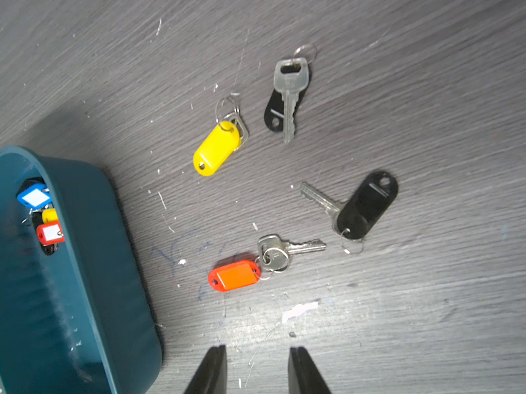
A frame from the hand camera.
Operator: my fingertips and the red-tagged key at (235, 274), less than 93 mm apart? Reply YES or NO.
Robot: NO.
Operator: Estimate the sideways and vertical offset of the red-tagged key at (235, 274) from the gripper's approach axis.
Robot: 27 mm to the left; 56 mm down.
